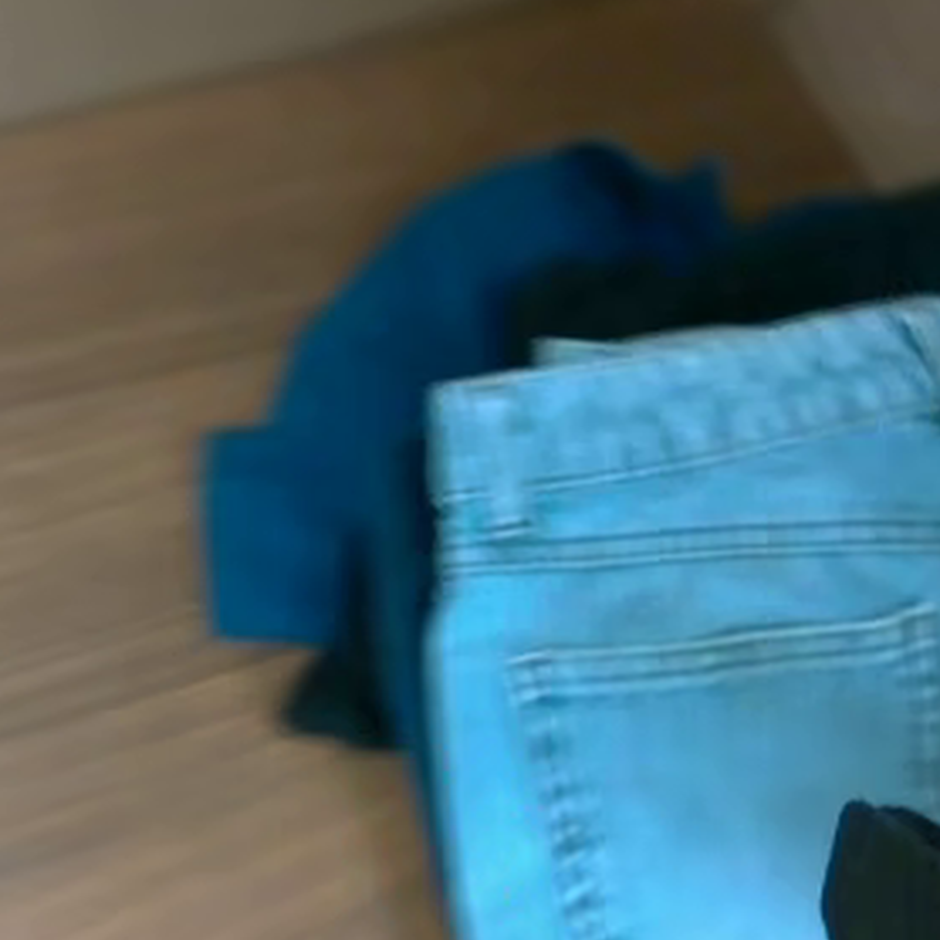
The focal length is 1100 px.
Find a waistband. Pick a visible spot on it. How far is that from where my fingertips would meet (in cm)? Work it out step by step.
Where the fingertips would meet: pixel (322, 851), depth ≈ 9.5 cm
Waistband: pixel (715, 390), depth ≈ 35.8 cm
Ahead = object depth − fingertip depth = 35.8 − 9.5 = 26.3 cm
Right of the fingertips ≈ 12.8 cm
Down from the fingertips ≈ -5.4 cm
Distance = √(ahead² + right² + down²) = √(26.3² + 12.8² + (-5.4)²) = 29.7 cm
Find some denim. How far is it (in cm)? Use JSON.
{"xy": [782, 617], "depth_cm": 34.1}
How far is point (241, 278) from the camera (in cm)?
45.1
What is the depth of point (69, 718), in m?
0.38
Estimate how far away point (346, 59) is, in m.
0.50
